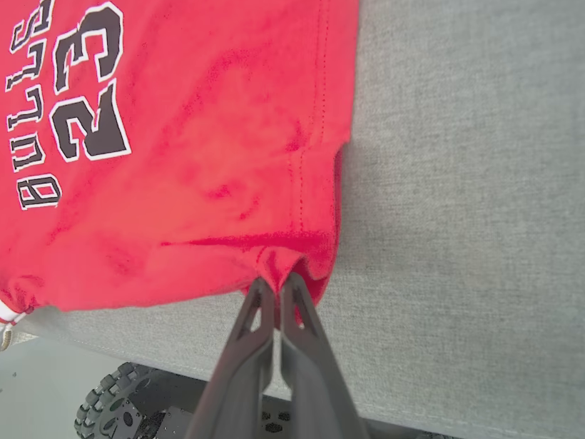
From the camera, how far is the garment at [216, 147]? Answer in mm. Approx. 173 mm.
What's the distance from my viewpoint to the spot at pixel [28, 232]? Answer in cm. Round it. Approx. 25 cm.
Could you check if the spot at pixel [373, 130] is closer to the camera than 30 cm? Yes.
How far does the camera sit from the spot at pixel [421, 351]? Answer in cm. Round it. Approx. 14 cm.
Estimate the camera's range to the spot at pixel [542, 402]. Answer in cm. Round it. Approx. 12 cm.
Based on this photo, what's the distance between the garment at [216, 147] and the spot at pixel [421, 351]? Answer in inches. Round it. Approx. 5 in.
